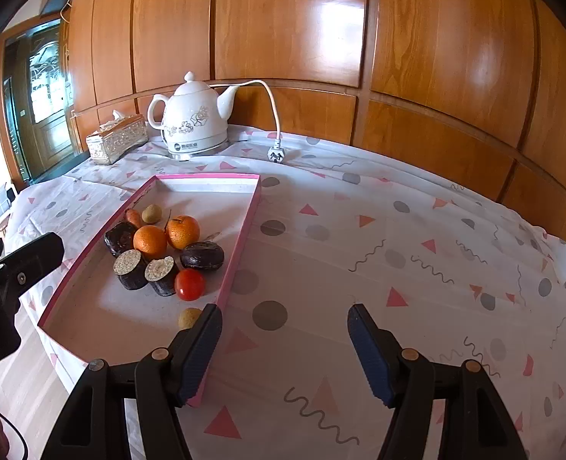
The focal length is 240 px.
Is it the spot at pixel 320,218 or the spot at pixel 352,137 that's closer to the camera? spot at pixel 320,218
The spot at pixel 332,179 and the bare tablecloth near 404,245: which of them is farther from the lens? spot at pixel 332,179
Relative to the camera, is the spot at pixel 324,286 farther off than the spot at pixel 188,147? no
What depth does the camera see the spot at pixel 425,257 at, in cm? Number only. 26.7
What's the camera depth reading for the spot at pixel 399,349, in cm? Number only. 7.1
